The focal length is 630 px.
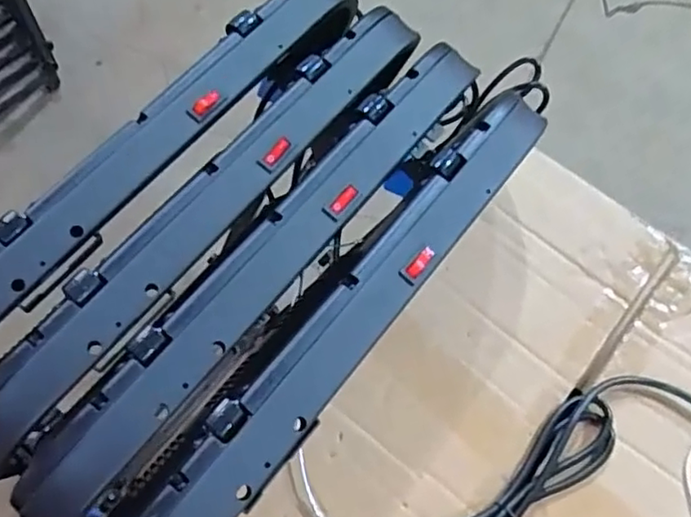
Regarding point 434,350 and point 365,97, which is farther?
point 434,350

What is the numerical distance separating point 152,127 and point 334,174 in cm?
13.3

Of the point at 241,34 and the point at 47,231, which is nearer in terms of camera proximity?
the point at 47,231

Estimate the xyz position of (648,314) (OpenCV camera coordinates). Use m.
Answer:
(0.264, 0.049, 0.593)

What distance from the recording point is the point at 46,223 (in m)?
0.403

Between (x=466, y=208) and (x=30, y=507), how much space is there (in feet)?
1.108

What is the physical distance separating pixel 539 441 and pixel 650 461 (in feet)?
0.296

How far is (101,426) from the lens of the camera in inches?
13.96

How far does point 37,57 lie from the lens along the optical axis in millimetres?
1590

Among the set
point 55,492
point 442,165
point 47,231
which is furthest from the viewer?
point 442,165

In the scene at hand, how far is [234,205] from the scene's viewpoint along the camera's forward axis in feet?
1.415

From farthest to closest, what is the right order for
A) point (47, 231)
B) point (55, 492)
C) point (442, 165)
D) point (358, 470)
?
point (358, 470), point (442, 165), point (47, 231), point (55, 492)

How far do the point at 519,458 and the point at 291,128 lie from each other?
0.321 metres

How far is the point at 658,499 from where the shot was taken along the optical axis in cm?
53.1

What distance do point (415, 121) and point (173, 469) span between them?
287mm

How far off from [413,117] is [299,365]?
0.200 m

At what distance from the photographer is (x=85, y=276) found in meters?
0.395

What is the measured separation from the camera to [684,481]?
540 mm

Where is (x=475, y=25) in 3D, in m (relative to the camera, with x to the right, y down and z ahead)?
(0.337, -0.618, 1.742)

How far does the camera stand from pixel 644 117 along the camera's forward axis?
71.95 inches

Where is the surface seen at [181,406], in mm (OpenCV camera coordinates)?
(-99, 89, 371)

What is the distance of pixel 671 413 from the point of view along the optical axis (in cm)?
55.7

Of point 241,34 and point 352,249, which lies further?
point 241,34
